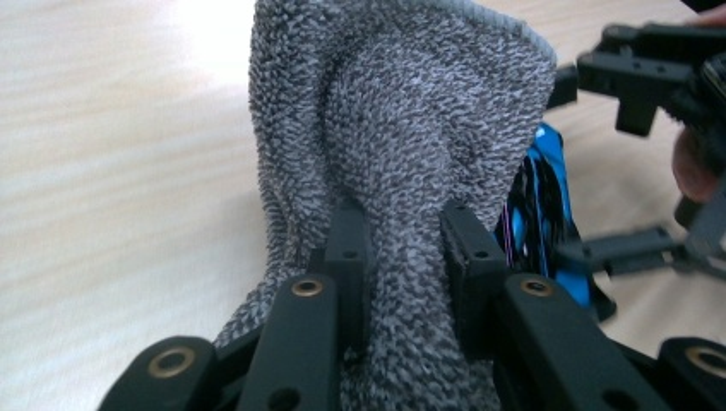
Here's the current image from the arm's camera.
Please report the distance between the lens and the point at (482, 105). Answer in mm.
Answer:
About 93 millimeters from the camera.
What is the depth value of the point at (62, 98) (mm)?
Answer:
Its depth is about 180 millimeters.
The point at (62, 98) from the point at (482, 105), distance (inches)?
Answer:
Around 7.8 inches.
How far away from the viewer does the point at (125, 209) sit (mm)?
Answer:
It's 161 millimeters away.
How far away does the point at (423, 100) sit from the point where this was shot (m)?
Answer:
Somewhere near 0.089 meters.
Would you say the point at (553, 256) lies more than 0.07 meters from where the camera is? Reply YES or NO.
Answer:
YES
